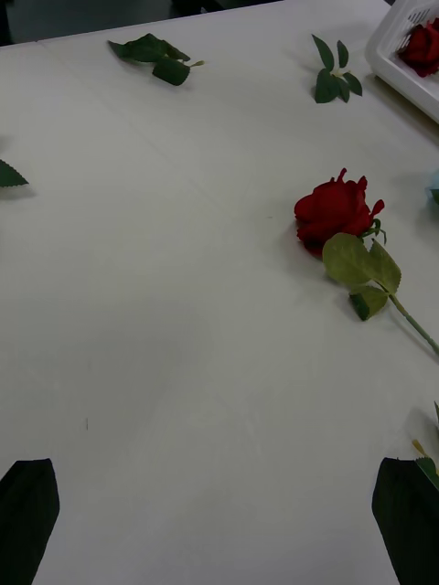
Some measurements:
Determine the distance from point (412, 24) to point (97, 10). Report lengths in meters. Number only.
1.86
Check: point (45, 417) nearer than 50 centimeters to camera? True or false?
True
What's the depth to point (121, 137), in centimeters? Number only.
36
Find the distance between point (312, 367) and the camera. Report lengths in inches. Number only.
12
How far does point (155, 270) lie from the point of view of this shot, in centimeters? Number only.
30
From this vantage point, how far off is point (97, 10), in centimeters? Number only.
185
